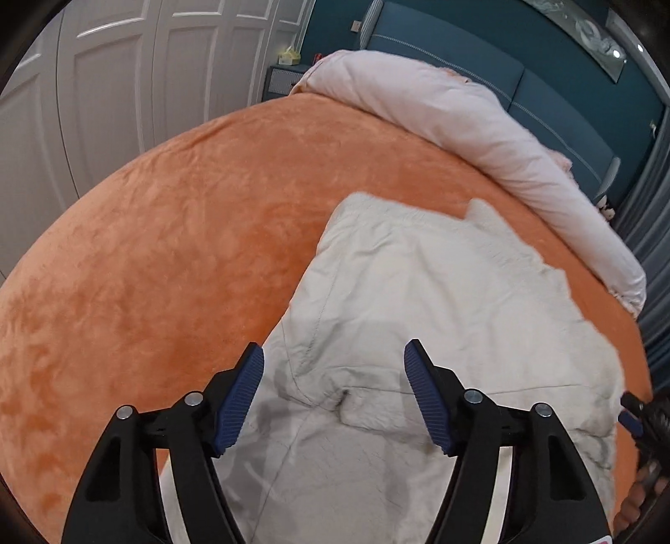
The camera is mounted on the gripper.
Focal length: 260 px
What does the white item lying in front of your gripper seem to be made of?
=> It seems to be made of fabric.
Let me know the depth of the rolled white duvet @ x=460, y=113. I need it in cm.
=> 50.5 cm
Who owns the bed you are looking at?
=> I can't tell from the photo.
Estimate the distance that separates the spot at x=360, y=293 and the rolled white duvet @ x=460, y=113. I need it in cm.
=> 63.1 cm
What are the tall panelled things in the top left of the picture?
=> White wardrobe doors
